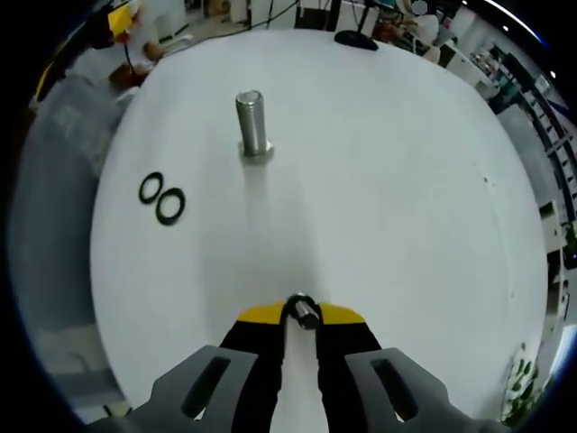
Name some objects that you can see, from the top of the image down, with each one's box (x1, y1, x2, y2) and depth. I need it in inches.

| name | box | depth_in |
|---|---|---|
| silver metal bolt | [235, 90, 272, 161] | 4.2 |
| black rubber ring | [156, 188, 186, 226] | 5.9 |

